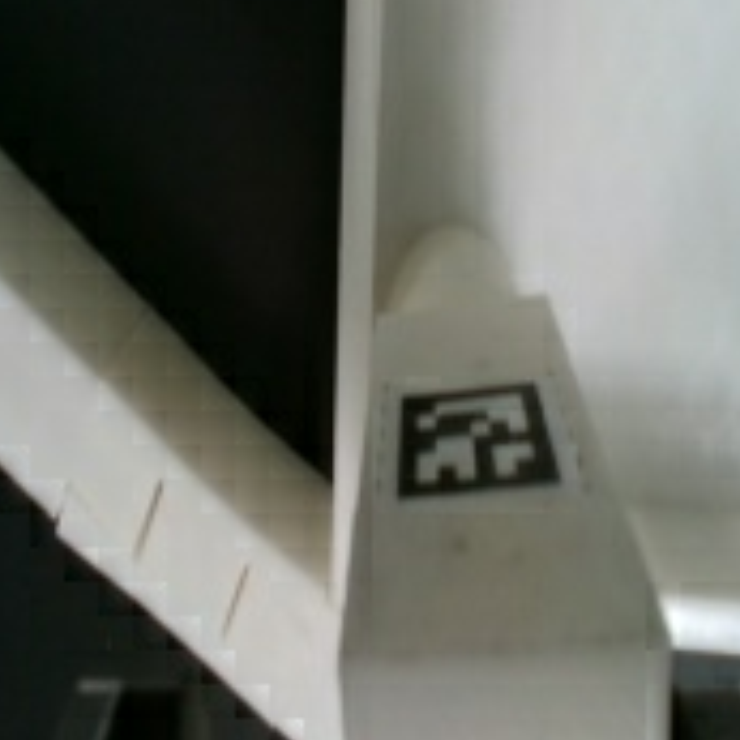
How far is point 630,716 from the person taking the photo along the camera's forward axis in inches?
2.43

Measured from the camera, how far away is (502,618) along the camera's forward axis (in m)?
0.065

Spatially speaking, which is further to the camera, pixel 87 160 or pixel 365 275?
pixel 87 160

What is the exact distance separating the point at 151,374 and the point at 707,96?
0.401ft

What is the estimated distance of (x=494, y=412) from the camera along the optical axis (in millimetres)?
93

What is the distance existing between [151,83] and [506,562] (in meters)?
0.110

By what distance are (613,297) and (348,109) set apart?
0.223 ft

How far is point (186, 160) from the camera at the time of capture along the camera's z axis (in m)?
0.151

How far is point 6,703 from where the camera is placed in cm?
17.9

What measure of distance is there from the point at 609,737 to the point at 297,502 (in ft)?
0.320

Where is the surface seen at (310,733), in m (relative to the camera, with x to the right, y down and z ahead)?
(-0.013, 0.043, 0.142)

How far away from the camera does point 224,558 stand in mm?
136

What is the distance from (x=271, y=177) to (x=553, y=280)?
0.213 feet

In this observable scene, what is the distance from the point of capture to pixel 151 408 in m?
0.136

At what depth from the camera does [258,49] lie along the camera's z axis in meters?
0.147

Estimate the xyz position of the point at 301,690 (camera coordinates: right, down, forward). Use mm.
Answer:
(-14, 38, 141)

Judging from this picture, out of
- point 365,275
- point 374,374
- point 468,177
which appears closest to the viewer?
point 374,374

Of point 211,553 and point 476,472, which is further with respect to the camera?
point 211,553

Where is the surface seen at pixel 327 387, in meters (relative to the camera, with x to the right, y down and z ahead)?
(-0.010, 0.002, 0.161)

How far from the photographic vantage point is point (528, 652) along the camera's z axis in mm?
62

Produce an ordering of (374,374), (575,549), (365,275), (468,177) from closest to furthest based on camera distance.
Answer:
(575,549), (374,374), (365,275), (468,177)

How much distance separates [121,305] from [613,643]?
11.9 cm

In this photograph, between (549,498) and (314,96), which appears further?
(314,96)
